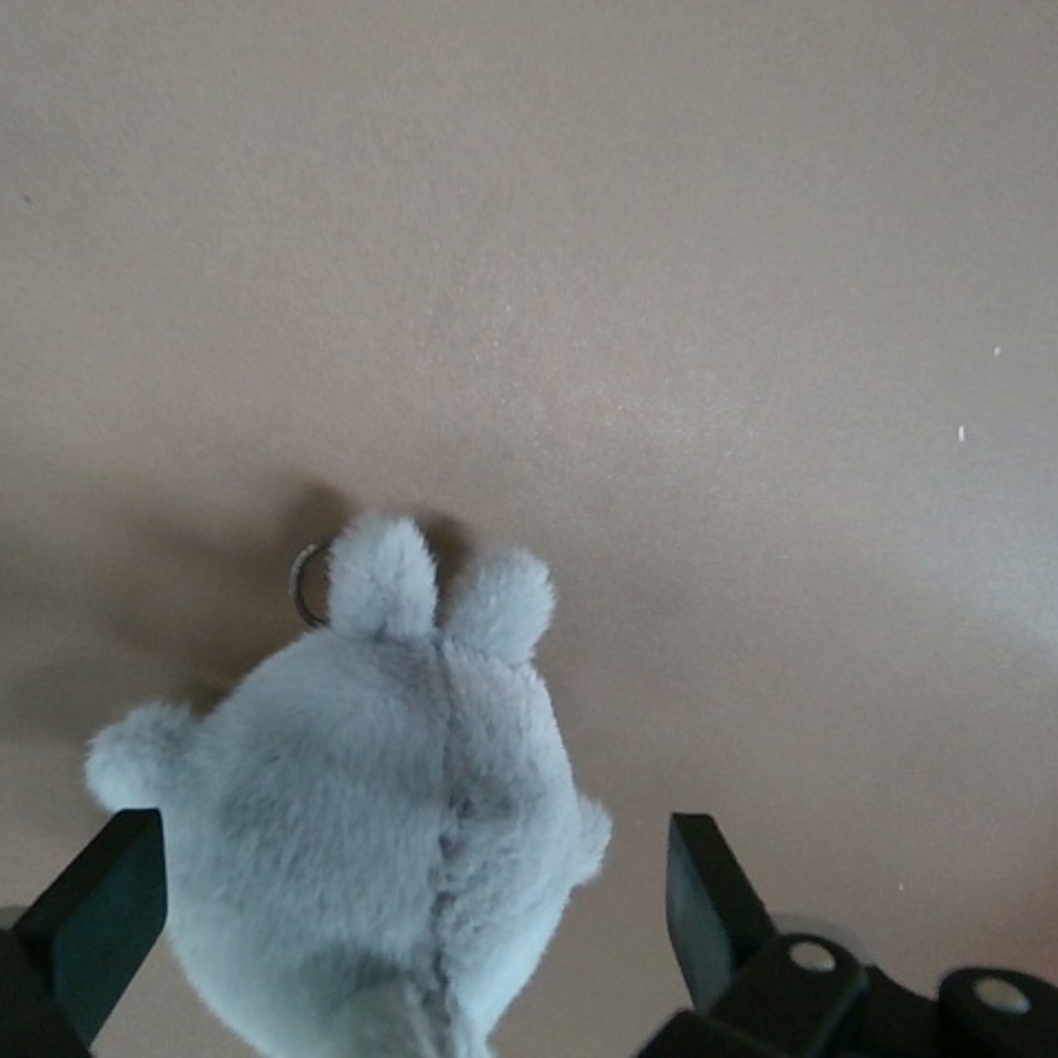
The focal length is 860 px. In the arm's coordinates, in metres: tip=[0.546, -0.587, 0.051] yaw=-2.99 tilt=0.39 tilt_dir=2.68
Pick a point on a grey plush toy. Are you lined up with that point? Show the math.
Grey plush toy: pixel (378, 816)
Going straight down, the gripper lands at: (416, 861)
Gap right in the picture ≈ -0.008 m
Gap up in the picture ≈ 0.015 m
Picture right, in the arm's axes = (cos(yaw), sin(yaw)) = (cos(-2.99), sin(-2.99)) = (-0.989, -0.151)
Picture up, in the arm's axes = (-sin(yaw), cos(yaw)) = (0.151, -0.989)
Move = gap right × picture right + gap up × picture up = -0.008 × (-0.989, -0.151) + 0.015 × (0.151, -0.989) = (0.010, -0.014) m
New position = tip + move = (0.546, -0.587) + (0.010, -0.014) = (0.556, -0.601) m
Length of the move = √(0.010² + (-0.014)²) = 0.017 m
Lined up (within 0.02 m)? 0.017 < 0.02, so yes
